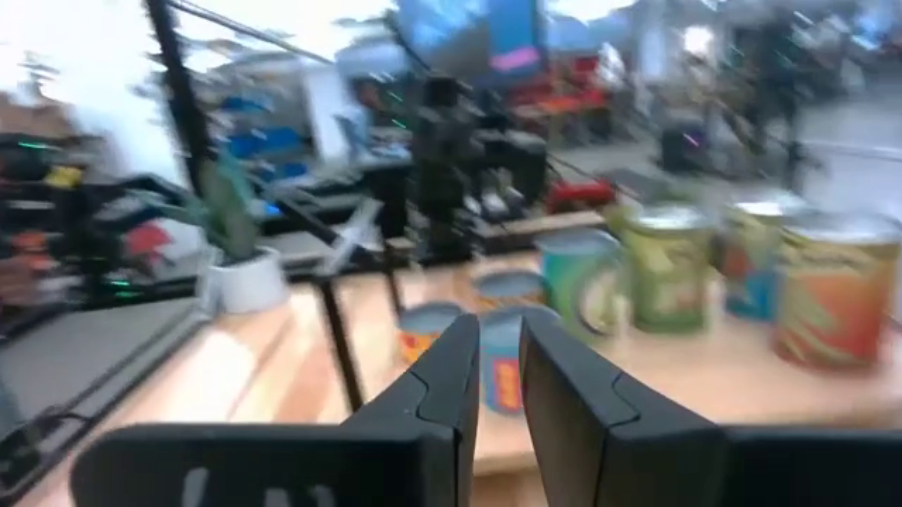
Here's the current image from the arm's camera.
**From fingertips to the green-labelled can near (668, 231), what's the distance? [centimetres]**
Distance is 30.5 centimetres.

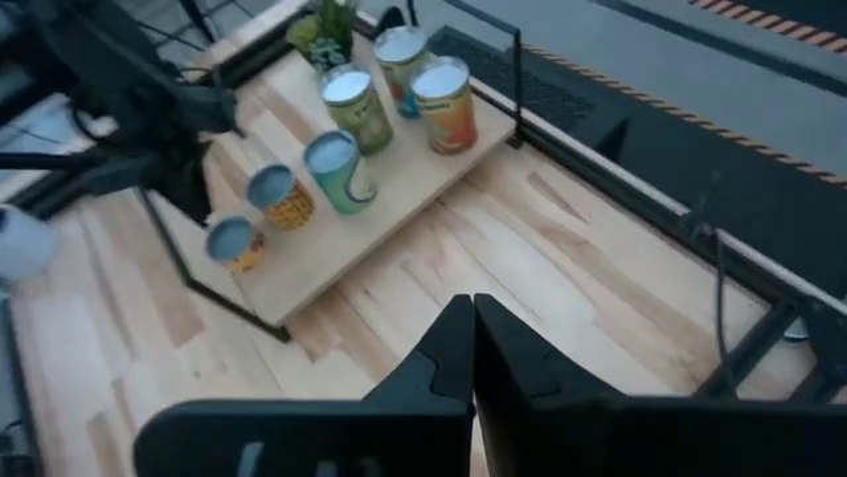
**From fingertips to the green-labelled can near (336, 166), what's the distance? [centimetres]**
Distance is 40.9 centimetres.

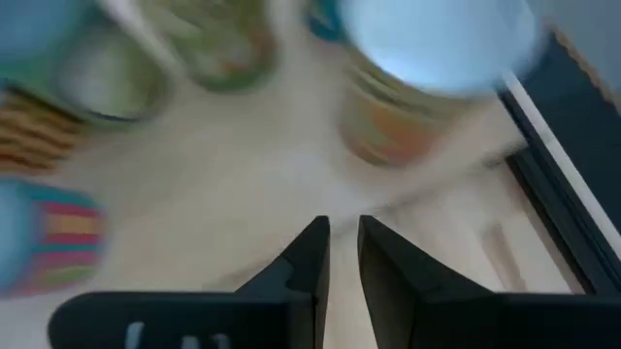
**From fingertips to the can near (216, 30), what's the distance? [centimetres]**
Distance is 11.8 centimetres.

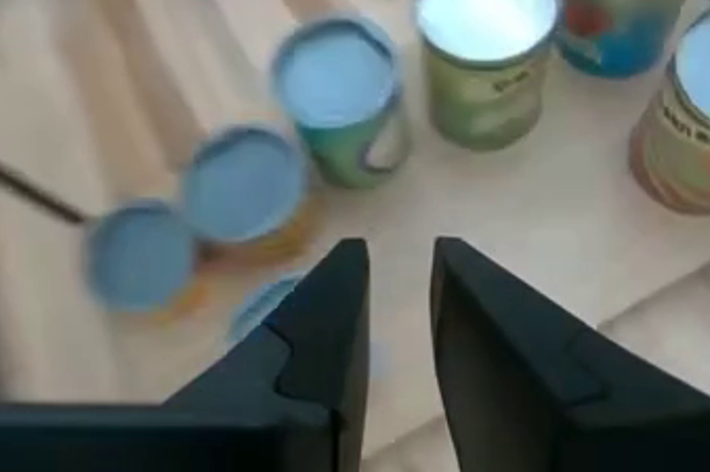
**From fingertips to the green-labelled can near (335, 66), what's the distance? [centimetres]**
Distance is 24.6 centimetres.

